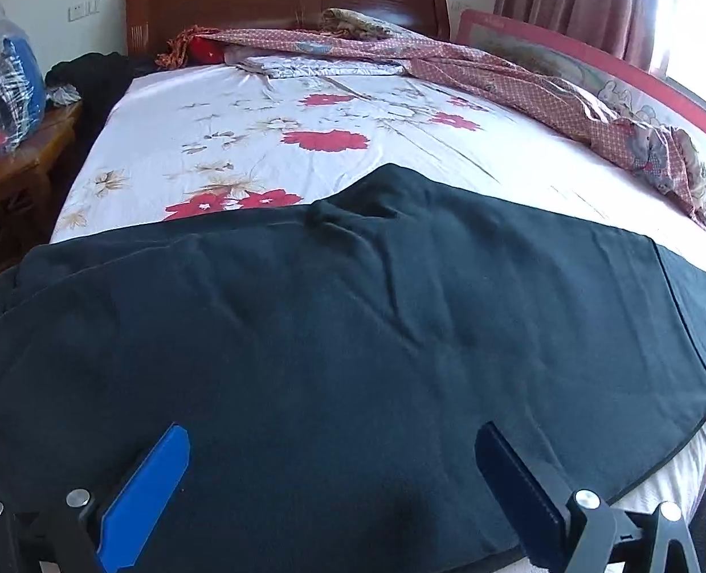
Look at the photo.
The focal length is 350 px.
How far away does the point at (149, 411) sit from the point where this was shot? Use a full sentence.
Seen from the camera, the point at (149, 411) lies at a depth of 0.111 metres.
Please determine how far apart the pink quilt at pixel (558, 95) and the point at (333, 155) are. Use a full sentence. (Use missing if it's out of view.)
The estimated distance from the point at (333, 155) to the pink quilt at pixel (558, 95) is 0.799 metres.
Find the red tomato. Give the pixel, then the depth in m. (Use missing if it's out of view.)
missing
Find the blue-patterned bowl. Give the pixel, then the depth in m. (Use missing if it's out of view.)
missing
